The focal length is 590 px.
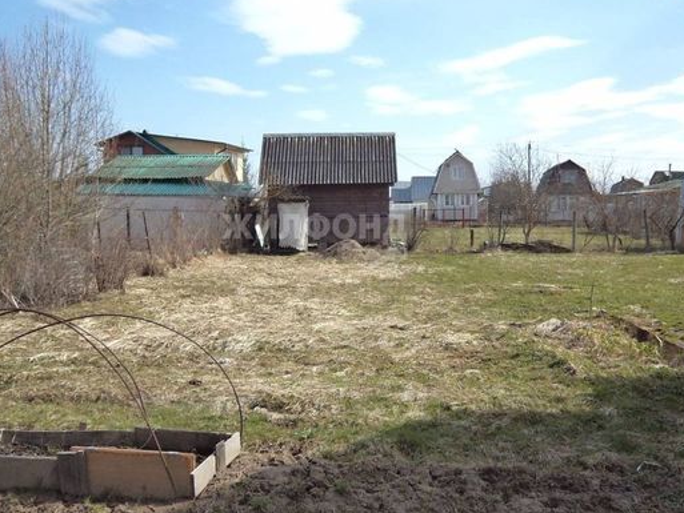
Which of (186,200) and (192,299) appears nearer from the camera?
(192,299)

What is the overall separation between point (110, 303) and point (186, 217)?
32.1ft

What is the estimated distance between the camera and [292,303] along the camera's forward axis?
1028 centimetres

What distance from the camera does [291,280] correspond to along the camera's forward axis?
13707 mm

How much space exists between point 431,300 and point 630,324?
3.42 metres

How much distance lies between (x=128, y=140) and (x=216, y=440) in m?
35.7

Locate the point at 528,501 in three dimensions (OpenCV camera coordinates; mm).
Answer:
(992, 1307, 3242)

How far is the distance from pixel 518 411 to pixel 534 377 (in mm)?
969

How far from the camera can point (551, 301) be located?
1017 centimetres

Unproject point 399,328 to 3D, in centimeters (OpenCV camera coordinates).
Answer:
(75, 95, 793)

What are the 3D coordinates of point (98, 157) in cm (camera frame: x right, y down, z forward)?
(-560, -226, 1335)

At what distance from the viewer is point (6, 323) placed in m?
8.20

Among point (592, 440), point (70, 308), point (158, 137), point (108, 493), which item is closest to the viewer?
point (108, 493)

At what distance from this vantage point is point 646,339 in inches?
284

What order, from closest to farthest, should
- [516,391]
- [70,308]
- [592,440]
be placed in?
[592,440] < [516,391] < [70,308]

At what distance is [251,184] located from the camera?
937 inches

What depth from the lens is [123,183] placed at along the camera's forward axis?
2182 cm

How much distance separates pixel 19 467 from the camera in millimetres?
3317

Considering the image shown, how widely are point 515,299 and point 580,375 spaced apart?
495 centimetres

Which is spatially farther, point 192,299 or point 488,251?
point 488,251

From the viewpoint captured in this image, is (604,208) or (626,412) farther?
(604,208)

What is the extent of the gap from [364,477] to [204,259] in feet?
46.7

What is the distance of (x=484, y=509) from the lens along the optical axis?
10.3ft
